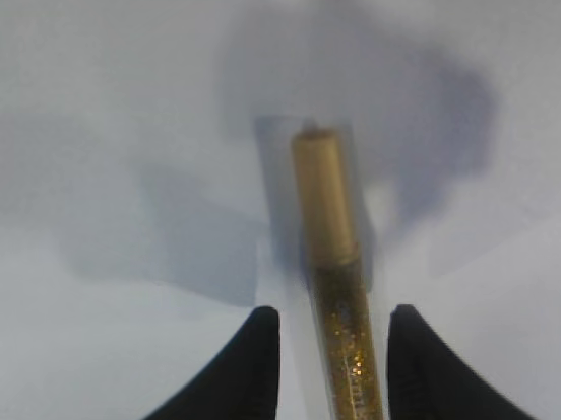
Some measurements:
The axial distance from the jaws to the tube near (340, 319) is 0.8 cm.
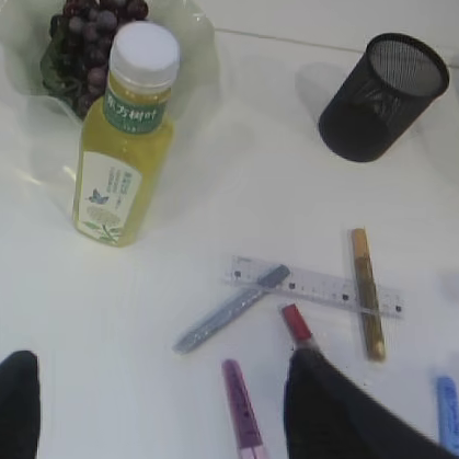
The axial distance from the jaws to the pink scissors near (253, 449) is 22.9 cm.
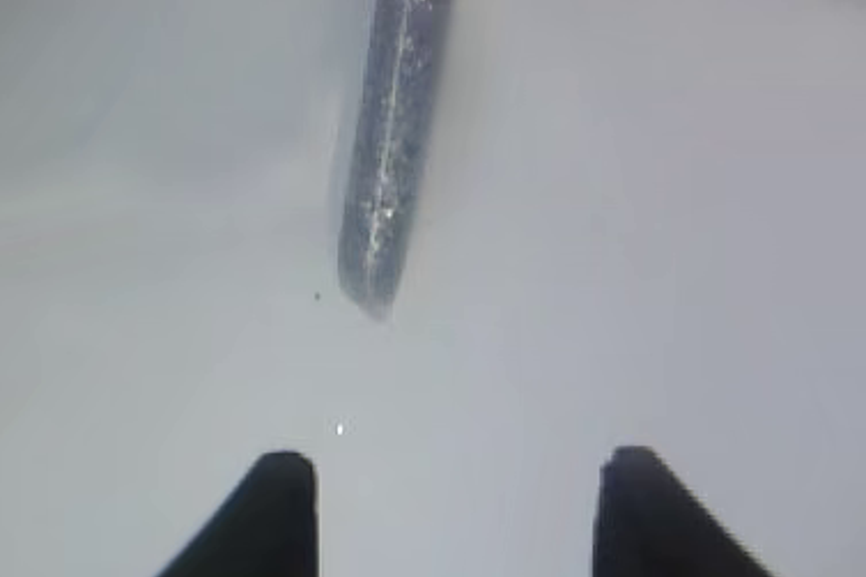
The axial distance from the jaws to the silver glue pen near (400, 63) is 11.1 cm.
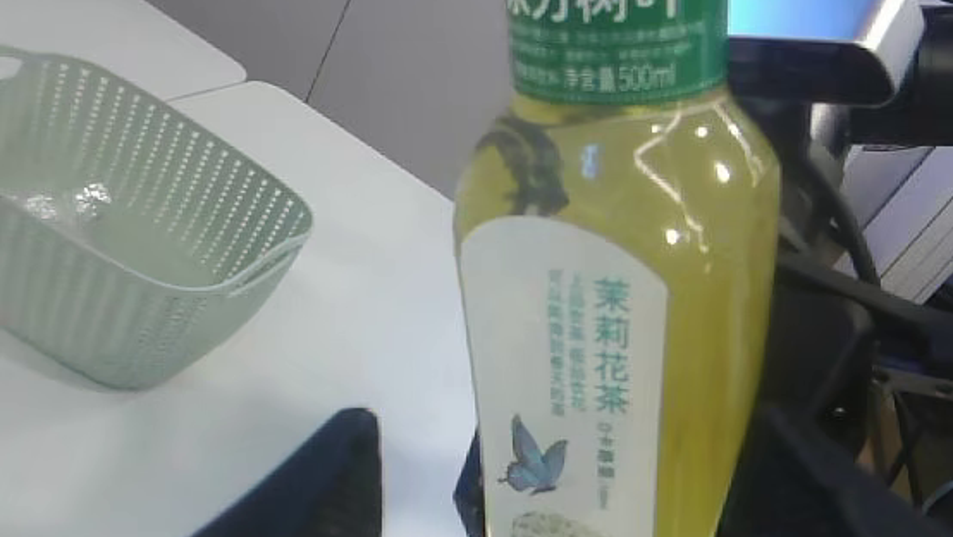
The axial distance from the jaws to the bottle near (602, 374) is 5.3 cm.
